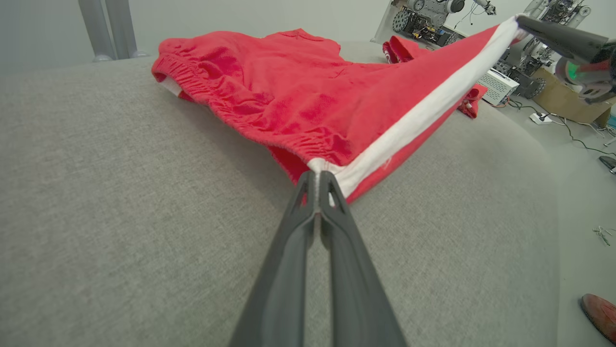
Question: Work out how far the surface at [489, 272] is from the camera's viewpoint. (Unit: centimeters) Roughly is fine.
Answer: The camera sees the surface at [489, 272] at a depth of 18 cm.

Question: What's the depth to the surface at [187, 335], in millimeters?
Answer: Seen from the camera, the surface at [187, 335] lies at a depth of 100 mm.

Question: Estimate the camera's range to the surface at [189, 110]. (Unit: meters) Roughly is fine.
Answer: The z-distance from the camera to the surface at [189, 110] is 0.20 m.

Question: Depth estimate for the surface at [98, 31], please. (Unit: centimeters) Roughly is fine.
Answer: From the lens, the surface at [98, 31] is about 42 cm away.

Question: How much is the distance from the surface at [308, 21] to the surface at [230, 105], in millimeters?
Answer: The direct distance between the surface at [308, 21] and the surface at [230, 105] works out to 722 mm.

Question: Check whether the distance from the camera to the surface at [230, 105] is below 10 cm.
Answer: no

